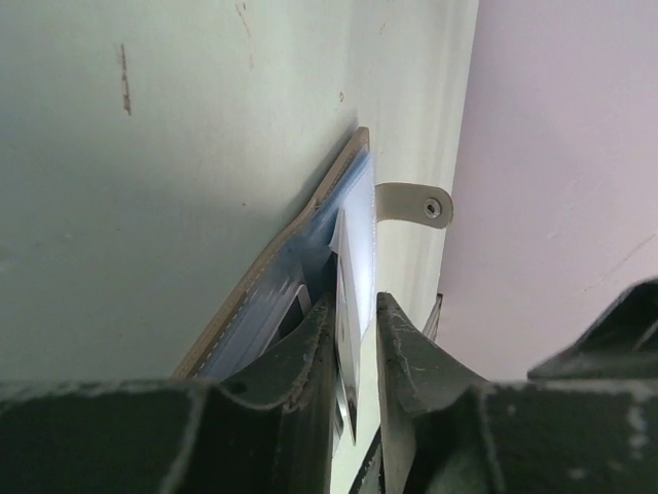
### depth of the spot at pixel (646, 187)
Round it.
61 cm

### Which is farther from the spot the photo was taken from, the spot at pixel (58, 193) or the spot at pixel (194, 201)?
the spot at pixel (194, 201)

### Check if the spot at pixel (73, 134) is closer to camera than the spot at pixel (168, 378).
yep

### Range to the spot at pixel (50, 165)? Round it.
6 cm

### The spot at pixel (58, 193) to the spot at pixel (73, 134), how far? Round it.
1 cm

### Give the depth of the spot at pixel (253, 233) relative to the camera. Round it.
12 cm

### Give an estimate of the distance between the spot at pixel (168, 378) and the spot at pixel (50, 165). Round it.
5 cm

